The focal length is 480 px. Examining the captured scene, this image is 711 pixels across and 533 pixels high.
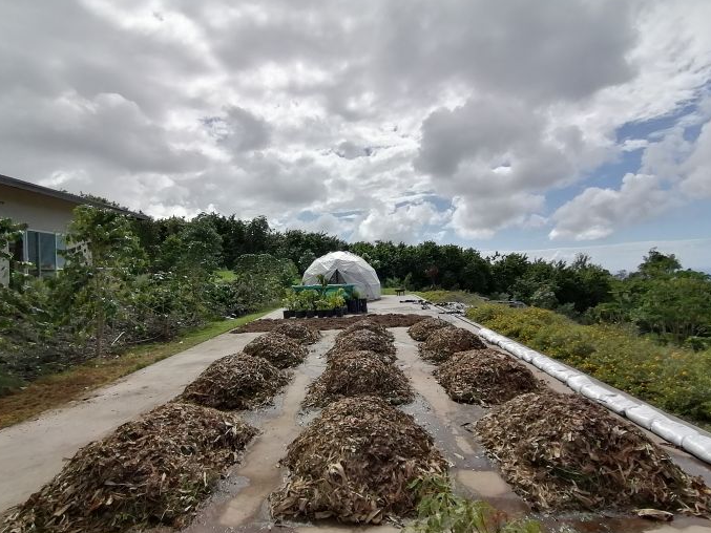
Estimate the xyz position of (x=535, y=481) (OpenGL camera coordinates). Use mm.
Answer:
(1378, -1648, -3670)

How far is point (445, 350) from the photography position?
8432mm

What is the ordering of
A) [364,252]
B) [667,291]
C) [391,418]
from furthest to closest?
[364,252] → [667,291] → [391,418]

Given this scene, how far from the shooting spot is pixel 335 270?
22.6 meters

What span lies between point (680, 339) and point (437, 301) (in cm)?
856

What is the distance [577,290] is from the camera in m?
27.9

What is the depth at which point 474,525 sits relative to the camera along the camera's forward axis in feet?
5.90

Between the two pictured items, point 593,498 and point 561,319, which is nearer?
point 593,498

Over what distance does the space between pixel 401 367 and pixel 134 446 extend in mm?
4841

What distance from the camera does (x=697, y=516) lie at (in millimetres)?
3290

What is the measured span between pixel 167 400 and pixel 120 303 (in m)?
4.25

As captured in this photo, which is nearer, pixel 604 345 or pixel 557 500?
pixel 557 500

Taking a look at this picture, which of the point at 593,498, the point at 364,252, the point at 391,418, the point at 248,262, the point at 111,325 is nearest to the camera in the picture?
the point at 593,498

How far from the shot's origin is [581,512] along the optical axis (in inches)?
133

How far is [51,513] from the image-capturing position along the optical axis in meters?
3.36

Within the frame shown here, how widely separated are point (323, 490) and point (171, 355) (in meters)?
7.10

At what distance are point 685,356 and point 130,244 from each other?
32.0 ft

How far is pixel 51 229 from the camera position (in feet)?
42.8

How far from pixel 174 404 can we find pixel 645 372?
5804 mm

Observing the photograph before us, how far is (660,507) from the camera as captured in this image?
3.39 m

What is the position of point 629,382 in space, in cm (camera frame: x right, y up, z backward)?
(359, -152, -625)

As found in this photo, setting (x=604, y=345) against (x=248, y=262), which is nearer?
(x=604, y=345)

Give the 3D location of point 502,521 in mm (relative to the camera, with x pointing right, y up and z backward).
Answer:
(960, -1669, -3123)
